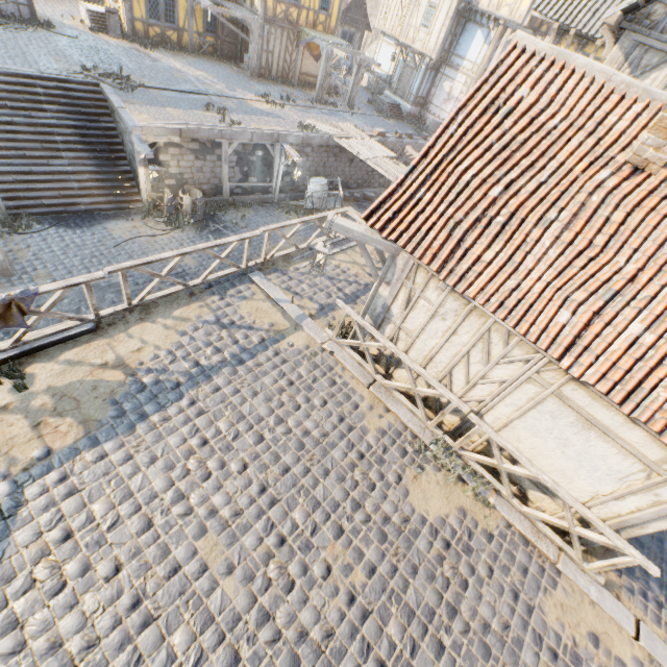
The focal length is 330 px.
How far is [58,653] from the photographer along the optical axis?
3.71m

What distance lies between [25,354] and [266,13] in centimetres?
2379

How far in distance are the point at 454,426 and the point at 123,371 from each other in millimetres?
6534

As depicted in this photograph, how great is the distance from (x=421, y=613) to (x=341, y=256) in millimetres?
8751

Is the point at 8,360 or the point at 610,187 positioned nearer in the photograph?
the point at 610,187

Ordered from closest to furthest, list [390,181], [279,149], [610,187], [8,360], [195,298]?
[610,187], [8,360], [195,298], [279,149], [390,181]

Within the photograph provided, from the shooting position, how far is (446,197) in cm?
588

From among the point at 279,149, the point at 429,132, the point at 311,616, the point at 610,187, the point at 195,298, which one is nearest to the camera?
the point at 311,616

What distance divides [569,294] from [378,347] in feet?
11.2

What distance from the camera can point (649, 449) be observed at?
4781 mm

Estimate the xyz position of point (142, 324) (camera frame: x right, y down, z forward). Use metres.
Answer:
(-3.92, -0.18, 6.84)

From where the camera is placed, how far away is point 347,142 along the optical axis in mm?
17469

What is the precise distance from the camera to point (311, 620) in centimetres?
451

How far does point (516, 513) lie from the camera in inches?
251

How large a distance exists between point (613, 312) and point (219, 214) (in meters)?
15.7

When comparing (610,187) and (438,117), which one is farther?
(438,117)

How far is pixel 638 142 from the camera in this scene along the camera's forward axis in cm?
524

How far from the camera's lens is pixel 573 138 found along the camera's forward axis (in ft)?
18.1

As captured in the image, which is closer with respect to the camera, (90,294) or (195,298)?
(90,294)

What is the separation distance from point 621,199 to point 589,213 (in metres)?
0.49

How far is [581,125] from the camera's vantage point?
18.0 feet

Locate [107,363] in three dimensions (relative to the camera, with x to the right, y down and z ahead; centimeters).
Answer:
(-412, 54, 609)

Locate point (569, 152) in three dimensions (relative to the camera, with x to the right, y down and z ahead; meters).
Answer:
(3.85, -2.95, 5.45)
